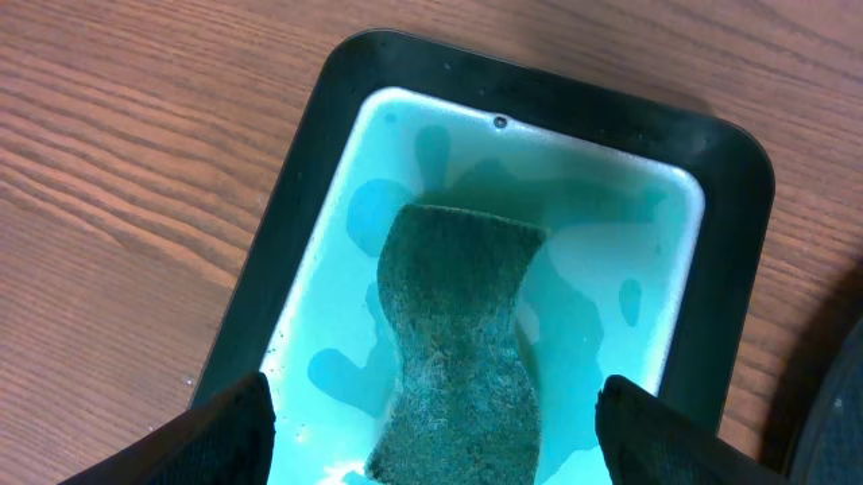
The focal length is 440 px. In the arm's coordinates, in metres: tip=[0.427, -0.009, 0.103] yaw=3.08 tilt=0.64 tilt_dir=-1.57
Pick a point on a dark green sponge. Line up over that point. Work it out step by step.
Dark green sponge: at (459, 336)
Spot straight below the gripper: (439, 365)
Offset right in the image ≈ 0.007 m
Offset up in the image ≈ 0.010 m
Image right, in the arm's axes = (cos(yaw), sin(yaw)) = (cos(3.08), sin(3.08)) = (-0.998, 0.062)
Image up, in the arm's axes = (-sin(yaw), cos(yaw)) = (-0.062, -0.998)
Move = offset right × image right + offset up × image up = 0.007 × (-0.998, 0.062) + 0.010 × (-0.062, -0.998) = (-0.008, -0.010) m
Target = tip + move = (0.427, -0.009) + (-0.008, -0.010) = (0.419, -0.019) m
Length of the move = √((-0.008)² + (-0.010)²) = 0.013 m
Already lined up (within 0.02 m)? 0.013 < 0.02, so yes
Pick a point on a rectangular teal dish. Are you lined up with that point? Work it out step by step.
Rectangular teal dish: at (337, 189)
Spot straight below the gripper: (439, 365)
Offset right in the image ≈ -0.052 m
Offset up in the image ≈ 0.079 m
Image right, in the arm's axes = (cos(yaw), sin(yaw)) = (cos(3.08), sin(3.08)) = (-0.998, 0.062)
Image up, in the arm's axes = (-sin(yaw), cos(yaw)) = (-0.062, -0.998)
Move = offset right × image right + offset up × image up = -0.052 × (-0.998, 0.062) + 0.079 × (-0.062, -0.998) = (0.047, -0.082) m
Target = tip + move = (0.427, -0.009) + (0.047, -0.082) = (0.474, -0.091) m
Length of the move = √(0.047² + (-0.082)²) = 0.095 m
Lined up (within 0.02 m)? 0.095 ≥ 0.02, so no
